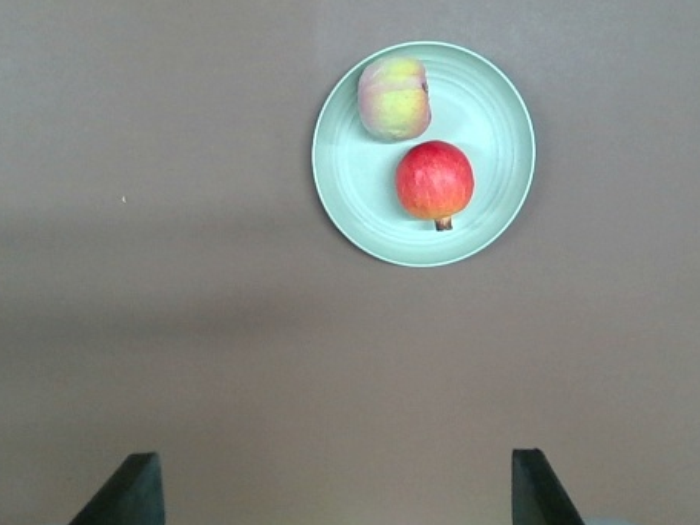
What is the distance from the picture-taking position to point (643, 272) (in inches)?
24.96

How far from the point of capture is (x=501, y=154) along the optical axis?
59.9 centimetres

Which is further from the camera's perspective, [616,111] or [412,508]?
[412,508]

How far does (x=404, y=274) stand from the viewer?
640 mm

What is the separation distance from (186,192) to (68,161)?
0.405 ft

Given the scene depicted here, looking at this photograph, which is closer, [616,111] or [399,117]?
[399,117]

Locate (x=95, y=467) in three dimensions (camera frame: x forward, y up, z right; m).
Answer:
(0.696, -0.234, -0.290)

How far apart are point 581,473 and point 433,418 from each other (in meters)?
0.190

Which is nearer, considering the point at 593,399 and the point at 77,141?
the point at 77,141

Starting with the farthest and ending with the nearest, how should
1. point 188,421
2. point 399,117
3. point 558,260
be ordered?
1. point 188,421
2. point 558,260
3. point 399,117

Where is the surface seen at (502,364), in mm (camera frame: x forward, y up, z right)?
(661, -114, 171)

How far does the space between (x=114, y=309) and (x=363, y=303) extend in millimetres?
269

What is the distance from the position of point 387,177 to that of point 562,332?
26.1 cm

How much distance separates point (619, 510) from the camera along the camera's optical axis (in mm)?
700

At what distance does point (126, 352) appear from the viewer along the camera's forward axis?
66.4 centimetres

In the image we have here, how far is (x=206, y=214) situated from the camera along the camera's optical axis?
0.628 m

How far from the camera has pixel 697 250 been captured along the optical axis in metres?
0.627

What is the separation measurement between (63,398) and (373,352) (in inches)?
13.75

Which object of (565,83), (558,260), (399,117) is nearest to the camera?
(399,117)

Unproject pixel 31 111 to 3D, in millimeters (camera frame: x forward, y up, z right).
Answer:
(607, 153, -322)

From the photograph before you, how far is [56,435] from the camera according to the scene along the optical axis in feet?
2.255

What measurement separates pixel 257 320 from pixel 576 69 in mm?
425

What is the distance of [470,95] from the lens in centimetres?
58.9
